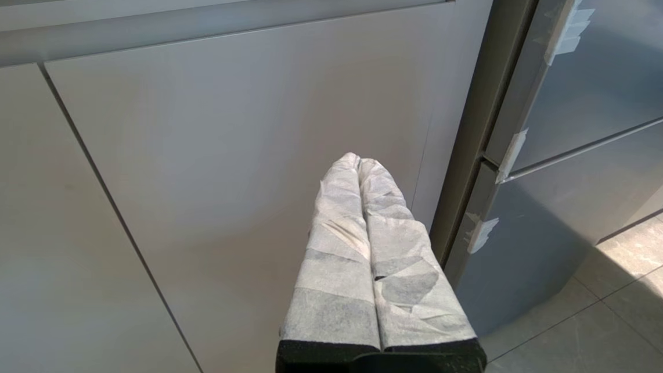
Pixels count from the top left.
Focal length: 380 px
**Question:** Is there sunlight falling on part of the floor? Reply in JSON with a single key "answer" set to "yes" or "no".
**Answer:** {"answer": "yes"}

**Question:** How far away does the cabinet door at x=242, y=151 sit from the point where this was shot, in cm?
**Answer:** approx. 47.9 centimeters

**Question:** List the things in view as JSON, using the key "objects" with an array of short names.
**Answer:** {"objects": ["tape-wrapped gripper fingers", "pale cabinet fronts", "grey refrigerator-like appliance", "white tape or padding on the appliance", "tiled floor"]}

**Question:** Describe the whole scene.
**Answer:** A gripper with closed fingers wrapped in whitish tape points toward pale, flat cabinet fronts. To the right stands a grey appliance that looks like a refrigerator, with pieces of white tape or padding along its door edges. A tiled floor is visible at the lower right, partly lit by sunlight.

